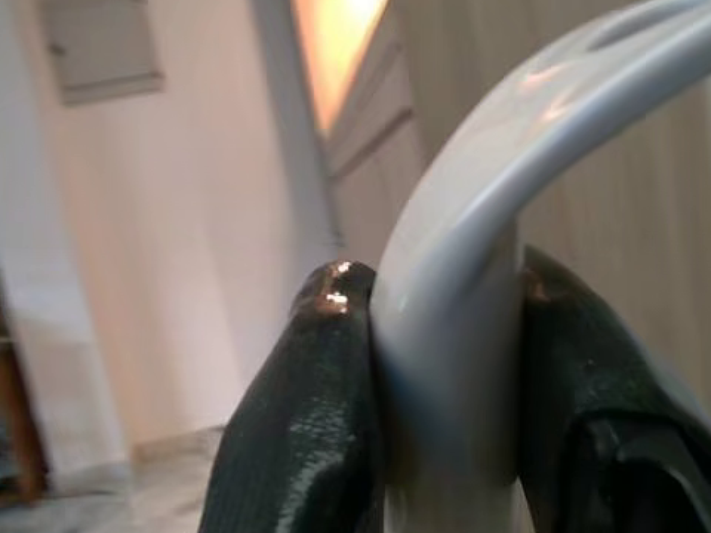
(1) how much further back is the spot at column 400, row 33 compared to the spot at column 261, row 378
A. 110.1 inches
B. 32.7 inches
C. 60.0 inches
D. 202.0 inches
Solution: B
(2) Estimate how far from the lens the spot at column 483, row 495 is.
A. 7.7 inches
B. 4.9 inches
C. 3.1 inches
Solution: C
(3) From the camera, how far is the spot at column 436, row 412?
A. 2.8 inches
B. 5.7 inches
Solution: A
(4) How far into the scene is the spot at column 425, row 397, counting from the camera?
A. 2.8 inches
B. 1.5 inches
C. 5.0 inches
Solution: A
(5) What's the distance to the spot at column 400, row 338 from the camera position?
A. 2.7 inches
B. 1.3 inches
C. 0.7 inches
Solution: A
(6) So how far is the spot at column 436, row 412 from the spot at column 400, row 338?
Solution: 0.4 inches
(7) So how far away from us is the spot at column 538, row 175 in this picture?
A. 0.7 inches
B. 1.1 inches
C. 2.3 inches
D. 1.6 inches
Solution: C
